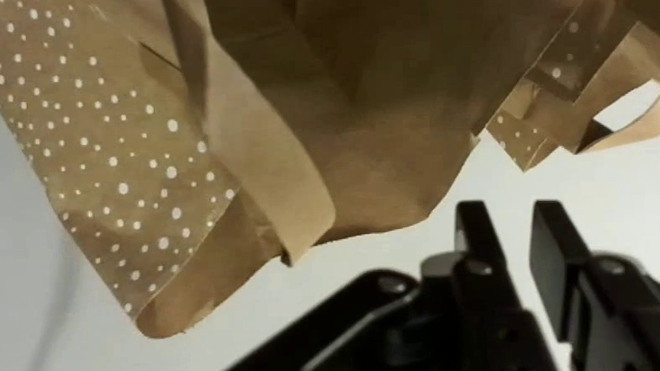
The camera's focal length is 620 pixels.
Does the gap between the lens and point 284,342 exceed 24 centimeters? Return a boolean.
false
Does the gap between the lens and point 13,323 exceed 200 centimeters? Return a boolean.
false
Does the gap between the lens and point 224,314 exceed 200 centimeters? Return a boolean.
false
